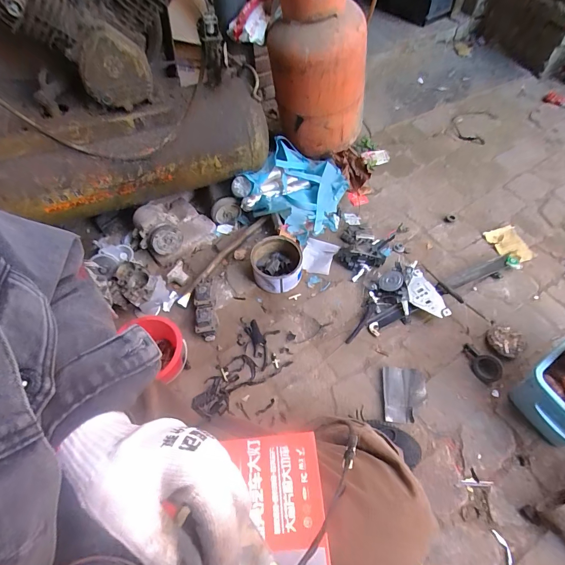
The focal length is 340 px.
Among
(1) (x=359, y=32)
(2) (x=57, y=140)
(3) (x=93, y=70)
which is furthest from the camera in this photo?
(1) (x=359, y=32)

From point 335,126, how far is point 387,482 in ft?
3.51

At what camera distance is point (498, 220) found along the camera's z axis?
1.15m

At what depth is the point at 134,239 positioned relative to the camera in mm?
1119

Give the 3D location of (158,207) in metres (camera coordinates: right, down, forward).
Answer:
(-0.395, -0.240, 1.096)

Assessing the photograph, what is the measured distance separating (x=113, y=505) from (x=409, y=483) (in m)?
0.30

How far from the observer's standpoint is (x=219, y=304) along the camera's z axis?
103.3cm

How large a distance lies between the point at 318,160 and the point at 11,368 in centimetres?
121.1

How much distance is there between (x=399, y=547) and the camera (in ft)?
1.06

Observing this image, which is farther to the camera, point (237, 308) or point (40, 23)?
point (237, 308)

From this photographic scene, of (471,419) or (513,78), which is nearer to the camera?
(471,419)

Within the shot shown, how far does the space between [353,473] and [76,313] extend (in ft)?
1.11

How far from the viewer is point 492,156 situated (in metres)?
1.35

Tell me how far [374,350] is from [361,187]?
0.62 metres

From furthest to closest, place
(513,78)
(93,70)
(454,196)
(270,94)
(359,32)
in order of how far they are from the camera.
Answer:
(513,78) → (270,94) → (454,196) → (359,32) → (93,70)

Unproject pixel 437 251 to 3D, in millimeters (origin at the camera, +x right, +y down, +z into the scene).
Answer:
(499, -99, 1107)

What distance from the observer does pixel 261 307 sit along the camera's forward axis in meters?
1.02

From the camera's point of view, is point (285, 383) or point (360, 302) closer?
point (285, 383)

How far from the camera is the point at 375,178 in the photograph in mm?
1308

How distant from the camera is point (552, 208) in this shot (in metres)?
1.18

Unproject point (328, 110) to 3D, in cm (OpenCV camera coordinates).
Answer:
(14.5, -54.0, 108.2)

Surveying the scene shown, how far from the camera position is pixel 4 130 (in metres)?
0.81

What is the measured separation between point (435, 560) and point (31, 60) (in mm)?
1464
